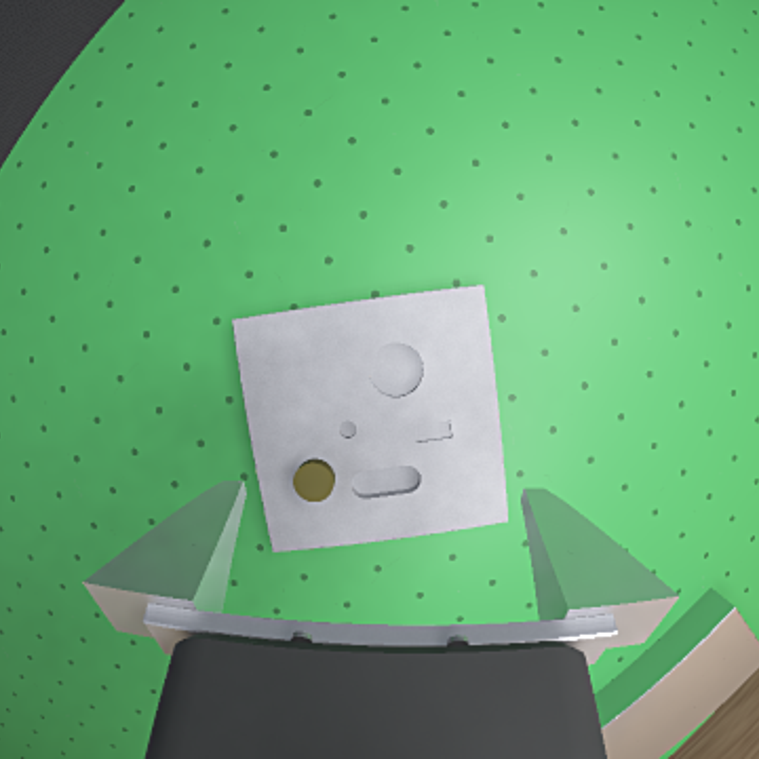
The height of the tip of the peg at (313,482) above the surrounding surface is 9 mm.
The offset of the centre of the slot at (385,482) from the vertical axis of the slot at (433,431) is 37 mm.
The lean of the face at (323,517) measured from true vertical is 90°.
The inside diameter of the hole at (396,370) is 28 mm.
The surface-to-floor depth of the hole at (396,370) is 5 mm.
